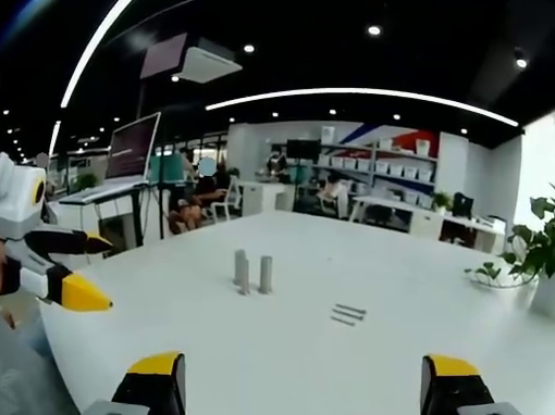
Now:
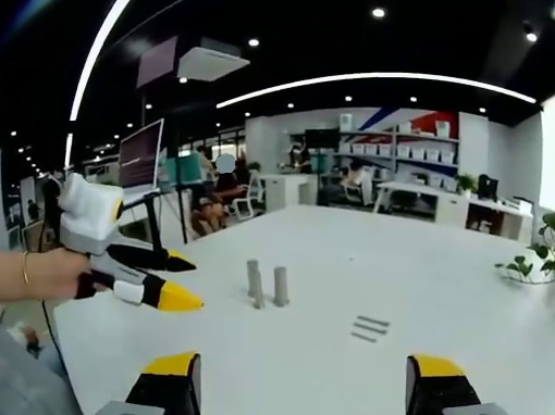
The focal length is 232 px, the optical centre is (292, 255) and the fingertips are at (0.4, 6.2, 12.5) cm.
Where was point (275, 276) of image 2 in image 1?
[262, 265]
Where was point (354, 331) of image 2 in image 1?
[333, 316]
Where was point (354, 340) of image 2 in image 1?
[333, 324]
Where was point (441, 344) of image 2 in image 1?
[415, 332]
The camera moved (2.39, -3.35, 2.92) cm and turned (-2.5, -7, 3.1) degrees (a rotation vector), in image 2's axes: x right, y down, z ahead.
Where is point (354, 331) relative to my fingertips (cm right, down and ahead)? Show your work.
Same point in image 1: (333, 316)
Lens distortion: too large to triangulate
Depth: about 31.1 cm
Right of the camera: about 8.9 cm
Down from the camera: about 10.9 cm
Offset = (right, down, depth) - fingertips = (8.9, 10.9, 31.1) - (0.4, 6.2, 12.5) = (8.5, 4.7, 18.6) cm
If I closed now, would that point be between the fingertips? no
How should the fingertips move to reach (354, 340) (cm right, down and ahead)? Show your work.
Same point in image 1: (333, 324)
Lens distortion: too large to triangulate
Depth: about 29.5 cm
Right of the camera: about 8.5 cm
Down from the camera: about 11.6 cm
Offset = (right, down, depth) - fingertips = (8.5, 11.6, 29.5) - (0.4, 6.2, 12.5) = (8.1, 5.4, 17.0) cm
If I closed now, would that point be between the fingertips? no
